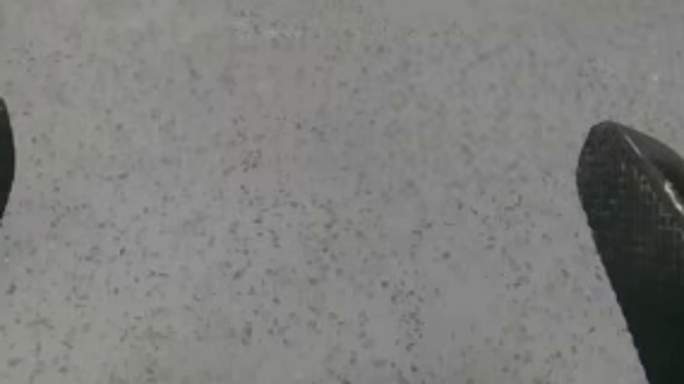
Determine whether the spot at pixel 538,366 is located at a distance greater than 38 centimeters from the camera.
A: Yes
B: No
B
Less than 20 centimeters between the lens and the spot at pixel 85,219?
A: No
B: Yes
A
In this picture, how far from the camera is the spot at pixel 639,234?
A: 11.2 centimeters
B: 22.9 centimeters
A
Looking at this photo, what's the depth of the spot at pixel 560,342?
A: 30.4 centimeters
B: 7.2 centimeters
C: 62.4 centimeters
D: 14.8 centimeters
A
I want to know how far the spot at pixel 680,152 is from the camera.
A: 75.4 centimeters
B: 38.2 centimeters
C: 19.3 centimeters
B
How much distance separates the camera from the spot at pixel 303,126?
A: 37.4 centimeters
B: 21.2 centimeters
A
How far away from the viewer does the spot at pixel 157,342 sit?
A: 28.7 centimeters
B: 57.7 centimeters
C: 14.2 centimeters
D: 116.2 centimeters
A
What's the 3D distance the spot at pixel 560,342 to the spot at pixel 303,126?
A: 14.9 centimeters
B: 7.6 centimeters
A
